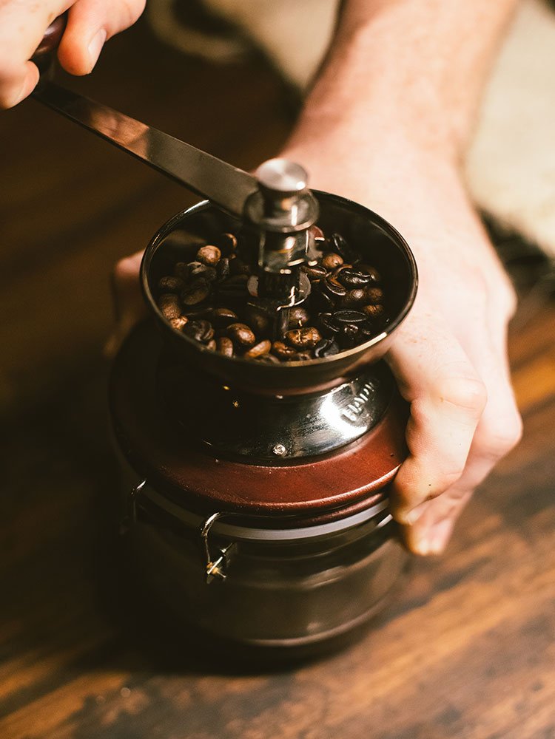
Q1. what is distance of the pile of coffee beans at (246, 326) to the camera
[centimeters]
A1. 38.9cm.

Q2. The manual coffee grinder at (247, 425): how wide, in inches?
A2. 3.9in.

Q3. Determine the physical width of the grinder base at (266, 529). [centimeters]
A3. 11.2cm.

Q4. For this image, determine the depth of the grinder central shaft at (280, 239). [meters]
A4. 0.360m.

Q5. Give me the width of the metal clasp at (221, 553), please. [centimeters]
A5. 1.0cm.

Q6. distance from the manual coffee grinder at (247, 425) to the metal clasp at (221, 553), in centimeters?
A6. 4.7cm.

